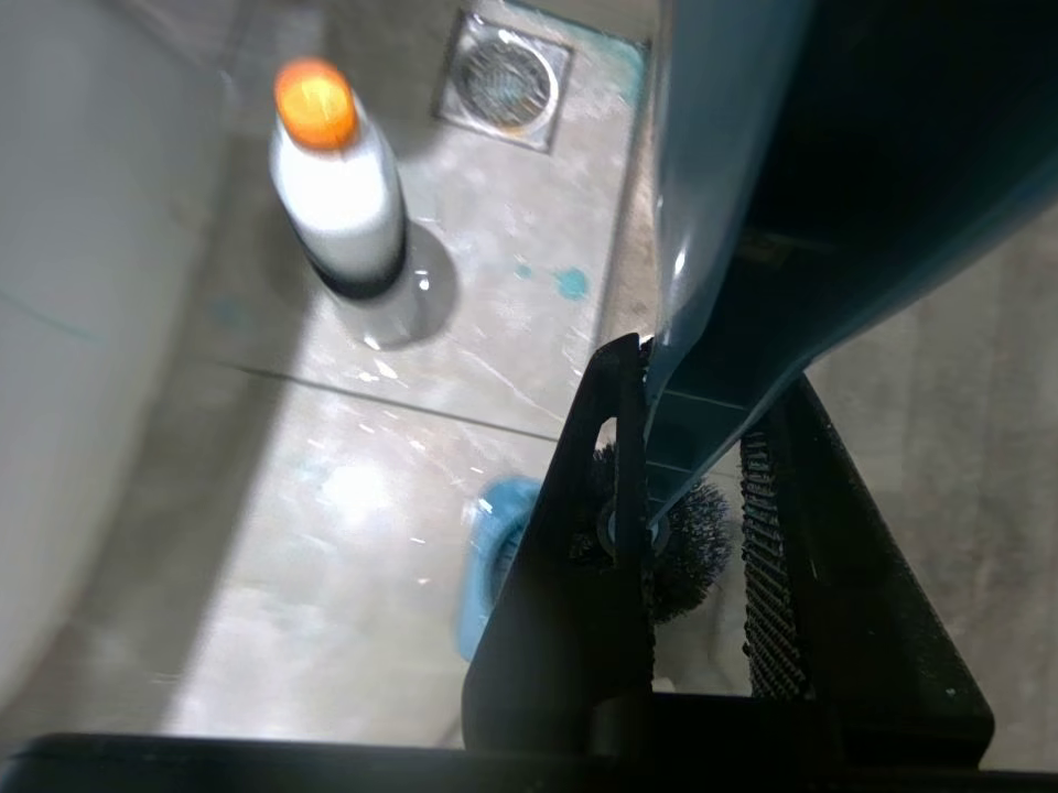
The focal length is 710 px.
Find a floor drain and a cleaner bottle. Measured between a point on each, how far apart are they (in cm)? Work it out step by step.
Floor drain: at (503, 82), depth ≈ 59.8 cm
Cleaner bottle: at (338, 198), depth ≈ 32.5 cm
Gap across the image ≈ 17.7 cm
Depth gap = 59.8 − 32.5 = 27.3 cm
Distance = √(gap across the image² + depth gap²) = √(17.7² + 27.3²) = 32.5 cm
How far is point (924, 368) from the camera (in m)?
0.623
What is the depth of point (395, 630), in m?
0.521
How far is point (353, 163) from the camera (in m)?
0.319
